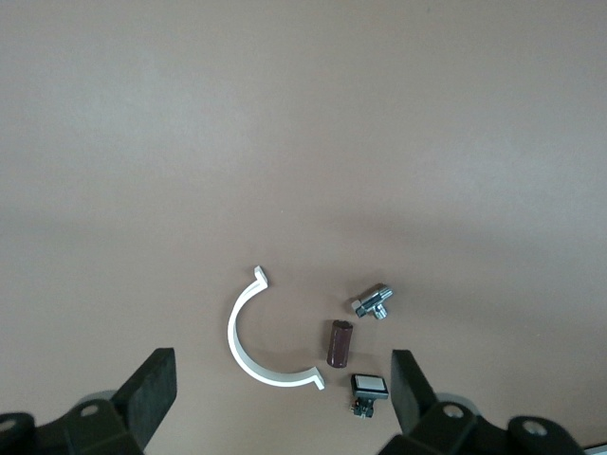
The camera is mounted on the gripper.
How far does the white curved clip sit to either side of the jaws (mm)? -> Left by 27 mm
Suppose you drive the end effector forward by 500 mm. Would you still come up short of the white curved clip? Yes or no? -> No
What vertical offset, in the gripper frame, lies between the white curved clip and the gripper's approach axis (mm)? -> Down by 183 mm
